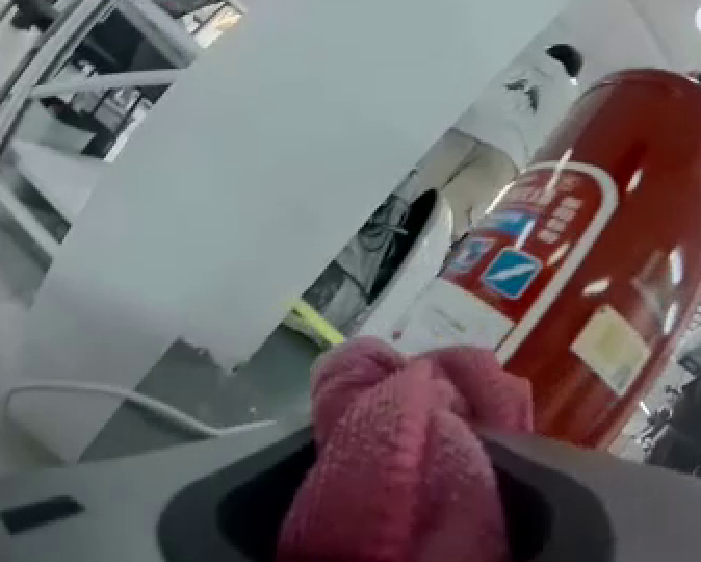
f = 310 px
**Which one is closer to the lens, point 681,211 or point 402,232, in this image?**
point 681,211

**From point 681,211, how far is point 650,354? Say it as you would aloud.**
sixty-seven millimetres

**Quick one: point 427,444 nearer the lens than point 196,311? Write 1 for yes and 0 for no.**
1

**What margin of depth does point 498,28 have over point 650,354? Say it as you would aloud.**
two hundred forty-nine millimetres

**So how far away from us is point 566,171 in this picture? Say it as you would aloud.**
one hundred twenty-six millimetres

